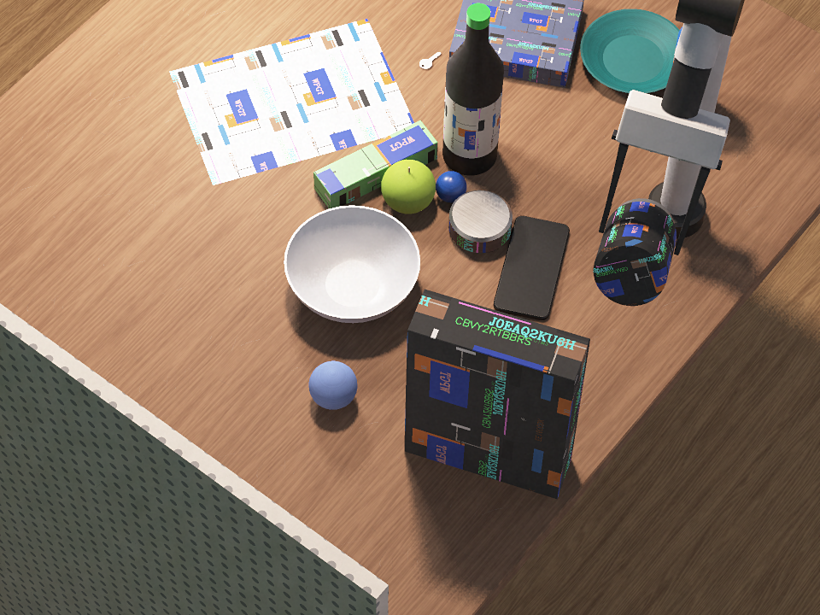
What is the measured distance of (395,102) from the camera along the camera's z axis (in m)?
3.130

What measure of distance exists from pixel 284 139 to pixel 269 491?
0.551 m

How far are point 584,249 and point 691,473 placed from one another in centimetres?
80.0

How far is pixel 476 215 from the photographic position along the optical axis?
2.986 m

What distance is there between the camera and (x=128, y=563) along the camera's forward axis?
108.82 inches

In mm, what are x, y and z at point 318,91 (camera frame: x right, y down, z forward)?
(-129, -304, 3139)

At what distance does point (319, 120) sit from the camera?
3.111m

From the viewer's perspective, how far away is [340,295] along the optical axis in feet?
9.682

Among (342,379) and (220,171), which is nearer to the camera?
(342,379)

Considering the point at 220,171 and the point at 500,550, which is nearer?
the point at 500,550

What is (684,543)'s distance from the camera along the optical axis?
11.849 feet

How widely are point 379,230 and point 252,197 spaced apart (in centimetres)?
19.2

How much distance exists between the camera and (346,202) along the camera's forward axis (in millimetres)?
3031

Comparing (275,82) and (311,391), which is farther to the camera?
(275,82)

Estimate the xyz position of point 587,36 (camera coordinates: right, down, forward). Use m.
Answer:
(0.253, -0.387, 3.174)

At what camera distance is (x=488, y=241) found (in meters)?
2.968

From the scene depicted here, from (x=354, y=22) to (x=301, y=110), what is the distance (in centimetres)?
17.6

